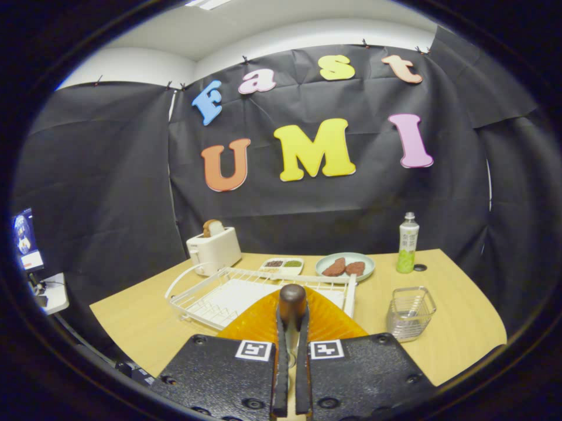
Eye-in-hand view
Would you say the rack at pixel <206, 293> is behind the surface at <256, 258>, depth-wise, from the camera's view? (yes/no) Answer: no
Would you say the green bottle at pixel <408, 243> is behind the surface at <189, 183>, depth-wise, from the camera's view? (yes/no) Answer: no
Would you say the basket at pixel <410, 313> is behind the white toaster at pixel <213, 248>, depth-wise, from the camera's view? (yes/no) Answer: no
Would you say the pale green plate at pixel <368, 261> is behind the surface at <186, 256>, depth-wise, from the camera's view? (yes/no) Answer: no
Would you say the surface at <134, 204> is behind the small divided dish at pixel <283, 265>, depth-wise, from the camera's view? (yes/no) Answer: yes
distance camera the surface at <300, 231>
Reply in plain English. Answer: The estimated depth of the surface at <300, 231> from the camera is 88.7cm.
